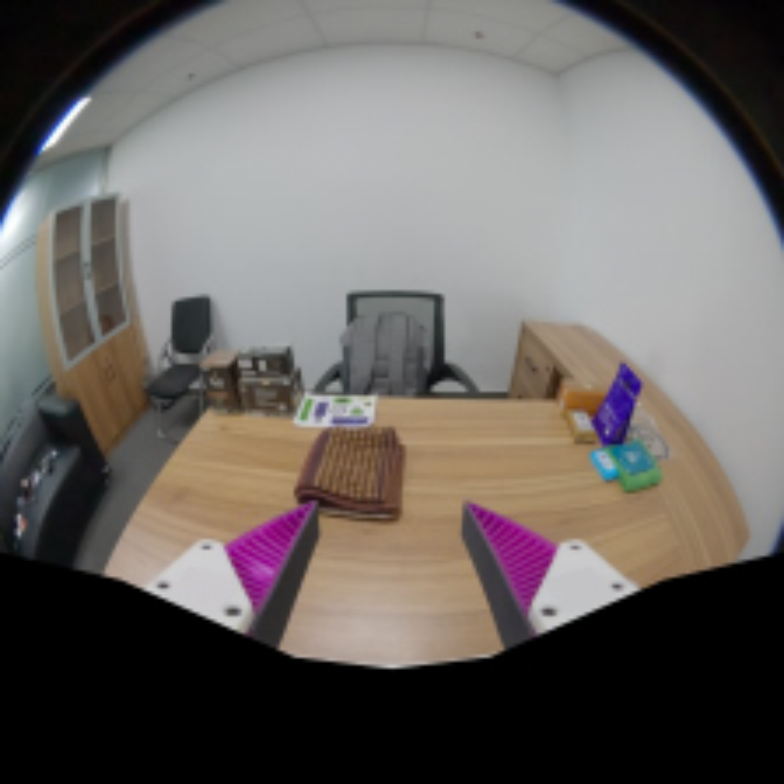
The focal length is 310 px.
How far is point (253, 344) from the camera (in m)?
1.89
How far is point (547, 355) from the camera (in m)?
1.14
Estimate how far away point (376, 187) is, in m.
1.42
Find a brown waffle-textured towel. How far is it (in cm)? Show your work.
Location: (348, 470)
Opposite edges: (302, 472), (400, 472)
Span in pixels = 400 - 302 = 98 px
True span ≈ 17.8 cm
Depth = focal length * true span / span in pixels = 310 * 17.8 / 98 = 56.3 cm
